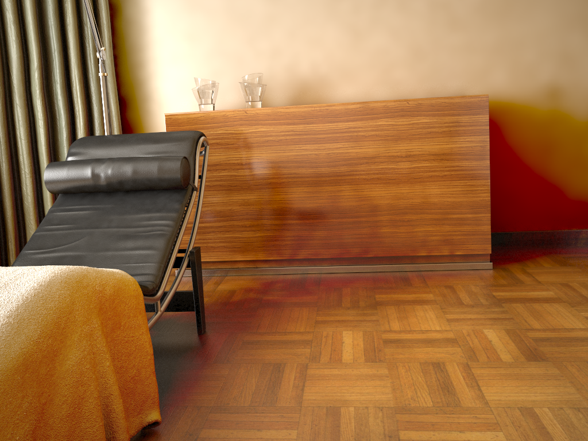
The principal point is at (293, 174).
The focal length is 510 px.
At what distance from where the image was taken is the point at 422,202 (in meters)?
2.61

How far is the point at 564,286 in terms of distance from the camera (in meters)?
2.31

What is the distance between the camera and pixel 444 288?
7.78 ft

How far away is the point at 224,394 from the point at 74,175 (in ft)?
3.36

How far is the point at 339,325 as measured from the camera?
2003 mm

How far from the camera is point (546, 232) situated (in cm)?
299

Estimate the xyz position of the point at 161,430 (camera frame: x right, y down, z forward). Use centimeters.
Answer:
(-36, 69, 136)

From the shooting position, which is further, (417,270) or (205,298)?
(417,270)

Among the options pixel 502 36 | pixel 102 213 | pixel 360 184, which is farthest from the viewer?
pixel 502 36

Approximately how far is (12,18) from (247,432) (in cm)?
237

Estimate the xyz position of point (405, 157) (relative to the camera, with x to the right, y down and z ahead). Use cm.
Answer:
(57, -9, 260)

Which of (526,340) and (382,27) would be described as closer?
(526,340)

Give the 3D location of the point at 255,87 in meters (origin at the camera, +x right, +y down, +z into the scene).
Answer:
(-0.21, -0.47, 2.73)

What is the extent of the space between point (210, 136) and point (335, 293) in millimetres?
1039

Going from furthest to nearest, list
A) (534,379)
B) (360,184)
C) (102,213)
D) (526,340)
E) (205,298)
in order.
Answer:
(360,184) > (205,298) > (102,213) > (526,340) > (534,379)

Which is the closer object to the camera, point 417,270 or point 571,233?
point 417,270

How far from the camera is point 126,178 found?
1957mm

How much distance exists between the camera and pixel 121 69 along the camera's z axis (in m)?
3.15

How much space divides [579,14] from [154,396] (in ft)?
9.51

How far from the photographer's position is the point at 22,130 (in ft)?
8.82

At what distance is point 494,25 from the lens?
291cm

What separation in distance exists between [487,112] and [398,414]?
5.43 ft

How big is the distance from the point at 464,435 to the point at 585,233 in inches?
84.6
